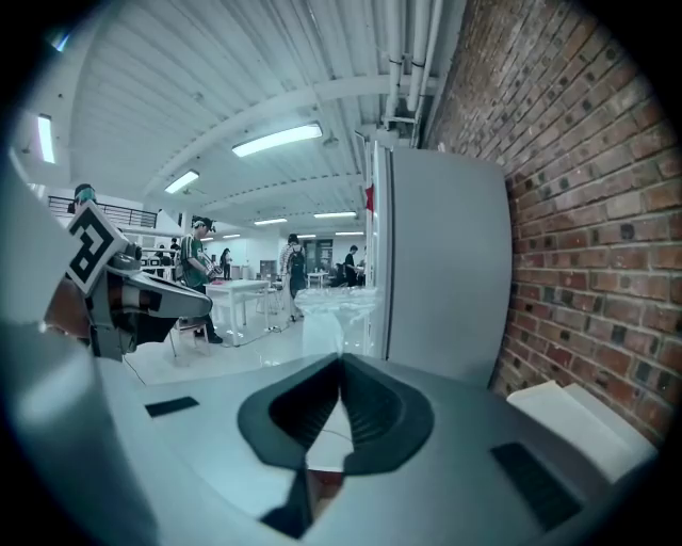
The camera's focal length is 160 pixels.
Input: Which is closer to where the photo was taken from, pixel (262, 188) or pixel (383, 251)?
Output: Pixel (383, 251)
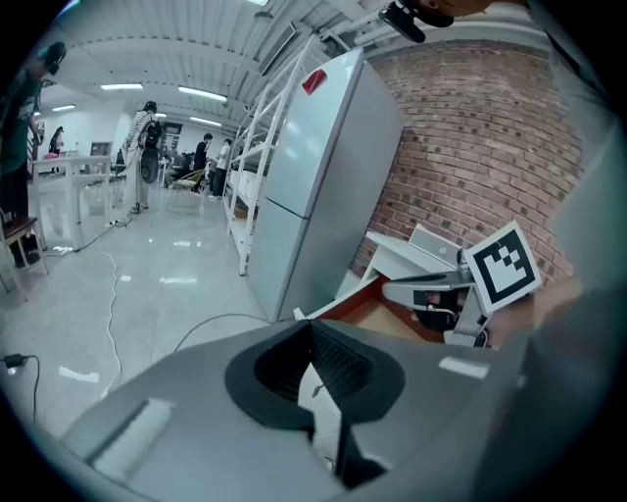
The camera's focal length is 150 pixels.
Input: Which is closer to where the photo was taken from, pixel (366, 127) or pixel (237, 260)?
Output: Pixel (366, 127)
